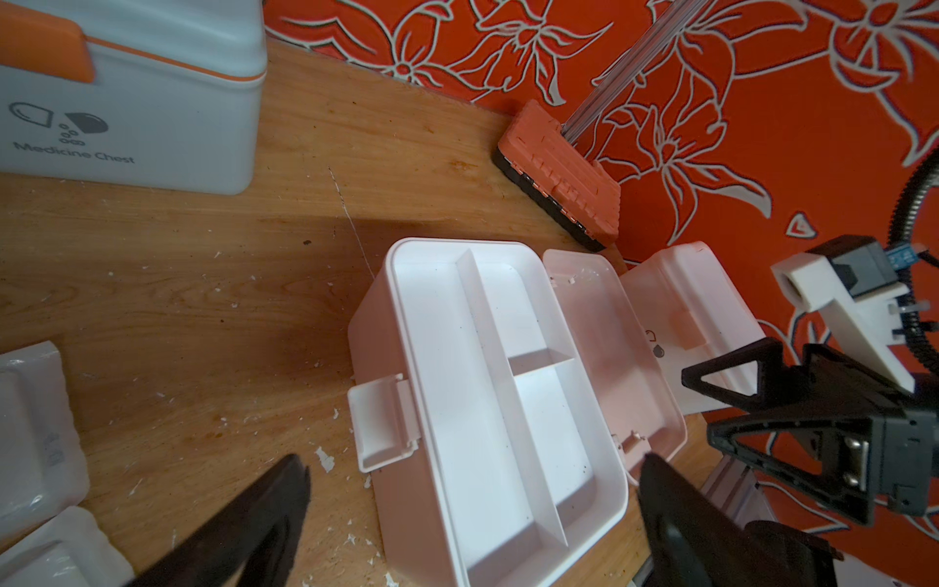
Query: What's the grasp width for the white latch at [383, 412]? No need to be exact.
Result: 39 millimetres.
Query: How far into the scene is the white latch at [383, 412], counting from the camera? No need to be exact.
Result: 198 millimetres.
